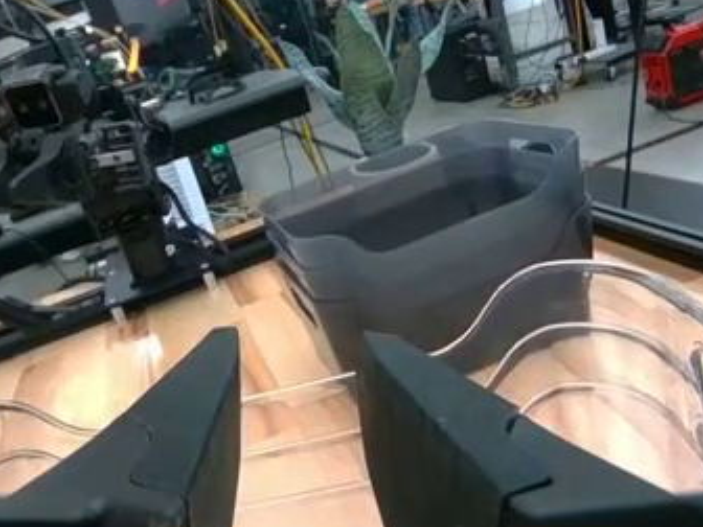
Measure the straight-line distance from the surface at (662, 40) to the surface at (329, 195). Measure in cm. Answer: About 329.1 centimetres
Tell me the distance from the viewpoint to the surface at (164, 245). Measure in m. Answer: About 0.747 metres
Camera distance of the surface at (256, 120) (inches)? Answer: About 43.5 inches
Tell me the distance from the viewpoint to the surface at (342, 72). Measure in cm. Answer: About 67.2 centimetres
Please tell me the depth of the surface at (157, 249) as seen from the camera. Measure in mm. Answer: About 737 millimetres
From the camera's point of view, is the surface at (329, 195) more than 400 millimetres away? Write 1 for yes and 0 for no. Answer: 1
